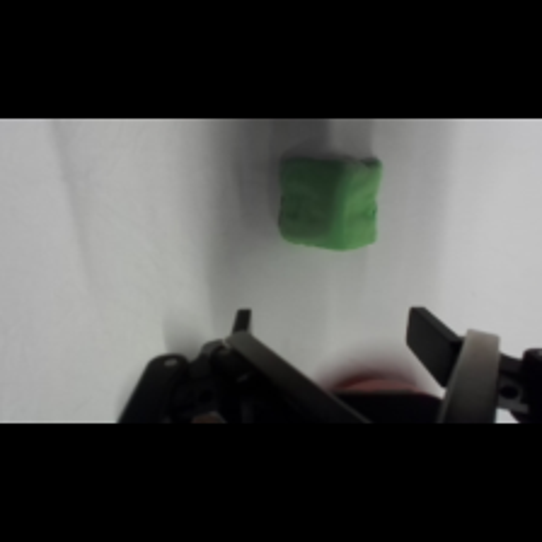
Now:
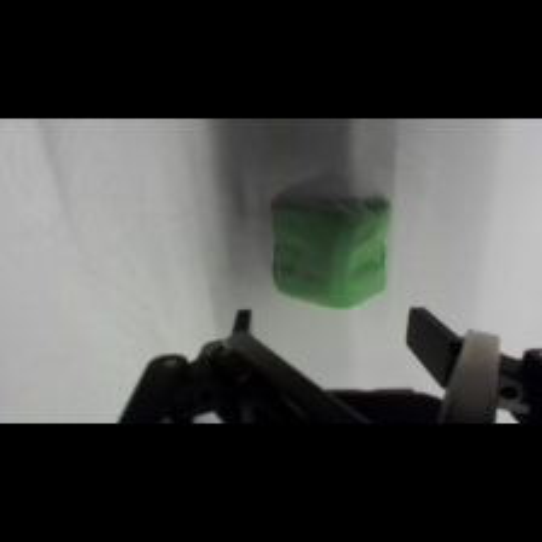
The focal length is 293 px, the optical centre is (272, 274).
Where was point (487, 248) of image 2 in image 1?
[463, 207]
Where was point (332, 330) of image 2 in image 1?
[329, 279]
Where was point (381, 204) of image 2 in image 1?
[373, 162]
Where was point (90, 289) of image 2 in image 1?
[115, 233]
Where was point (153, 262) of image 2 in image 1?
[173, 210]
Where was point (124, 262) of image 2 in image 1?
[147, 209]
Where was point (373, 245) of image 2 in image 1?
[367, 198]
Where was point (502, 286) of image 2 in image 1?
[476, 243]
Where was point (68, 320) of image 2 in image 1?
[93, 262]
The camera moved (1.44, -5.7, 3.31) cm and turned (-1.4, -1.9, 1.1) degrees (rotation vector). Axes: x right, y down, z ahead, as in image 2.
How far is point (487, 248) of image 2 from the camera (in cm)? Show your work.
In image 1: (463, 207)
Lens distortion: small
With the camera's turn undone = (463, 207) rotated by (1.4, 1.9, -1.1) degrees = (477, 194)
Shift in y = 194 - 248 = -54 px
Pixels from centre = 194 - 274 = -80 px
Depth = (focal length · move down - pixels from centre · move ahead) / shift = (293 · (-5.7) - (-80) · 3.31) / (-54) = (-1670.1 - (-264.8)) / (-54) = -1405.3 / (-54) = 26.0 cm
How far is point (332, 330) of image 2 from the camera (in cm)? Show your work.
In image 1: (329, 279)
Lens distortion: small
With the camera's turn undone = (329, 279) rotated by (1.4, 1.9, -1.1) degrees = (339, 271)
Shift in y = 271 - 330 = -59 px
Pixels from centre = 271 - 274 = -3 px
Depth = (focal length · move down - pixels from centre · move ahead) / shift = (293 · (-5.7) - (-3) · 3.31) / (-59) = (-1670.1 - (-9.93)) / (-59) = -1660.17 / (-59) = 28.1 cm
